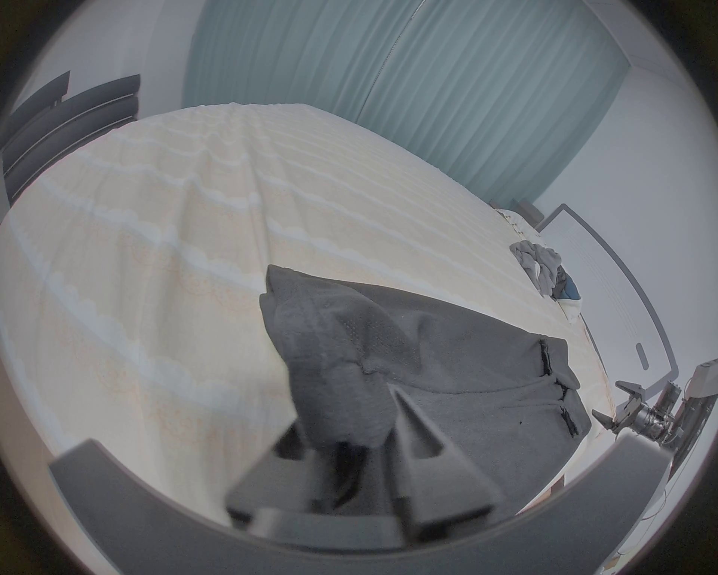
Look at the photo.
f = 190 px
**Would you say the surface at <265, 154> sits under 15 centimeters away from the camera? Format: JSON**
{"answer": false}

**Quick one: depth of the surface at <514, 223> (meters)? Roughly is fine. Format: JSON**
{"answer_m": 1.05}

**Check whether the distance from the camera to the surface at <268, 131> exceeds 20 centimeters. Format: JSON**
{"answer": true}

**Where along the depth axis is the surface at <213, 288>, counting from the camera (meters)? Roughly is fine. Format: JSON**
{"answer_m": 0.10}

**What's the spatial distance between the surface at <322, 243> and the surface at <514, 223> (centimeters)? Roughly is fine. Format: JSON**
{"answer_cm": 146}

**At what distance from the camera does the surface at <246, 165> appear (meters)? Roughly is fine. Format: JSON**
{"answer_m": 0.19}

